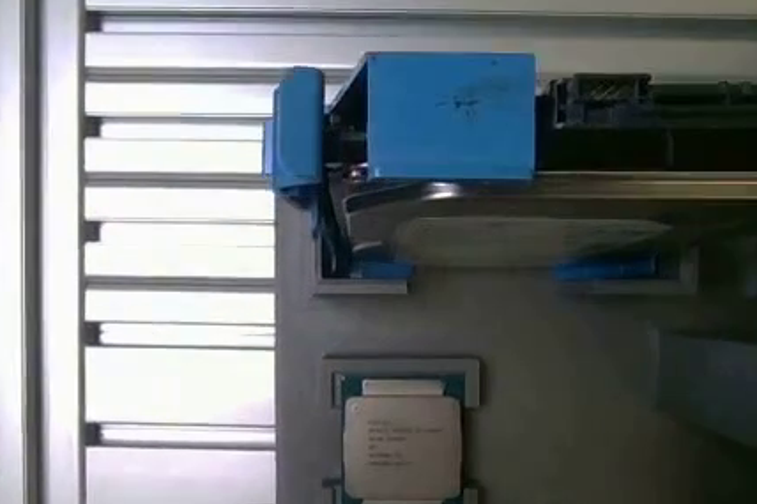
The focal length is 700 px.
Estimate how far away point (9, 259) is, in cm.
26.9
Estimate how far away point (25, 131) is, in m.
0.268
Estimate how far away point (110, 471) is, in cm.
27.5
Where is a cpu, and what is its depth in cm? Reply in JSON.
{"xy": [404, 446], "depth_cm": 25.2}
